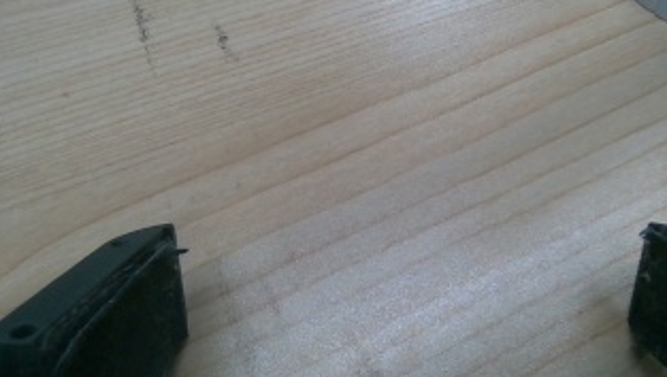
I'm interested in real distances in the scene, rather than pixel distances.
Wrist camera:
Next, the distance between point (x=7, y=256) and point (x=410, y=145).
98 millimetres.
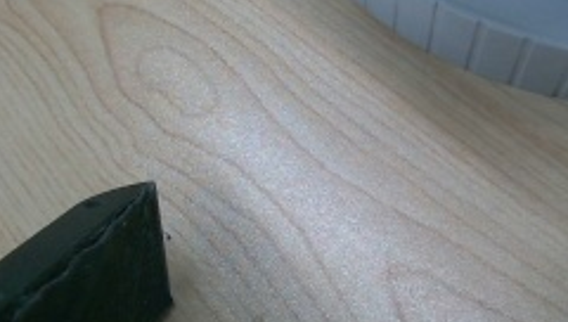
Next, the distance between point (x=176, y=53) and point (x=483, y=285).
87 millimetres.
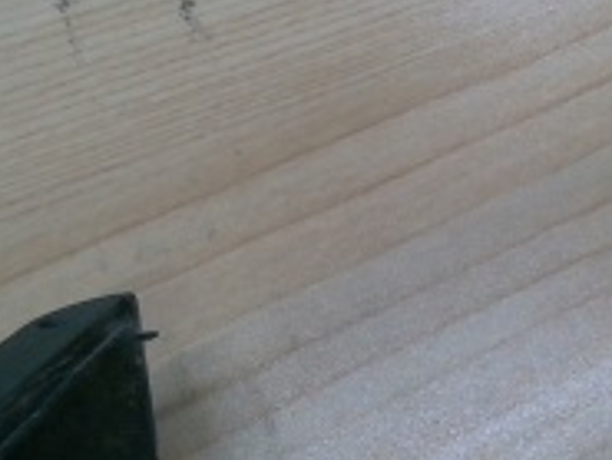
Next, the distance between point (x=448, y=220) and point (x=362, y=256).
15 millimetres.
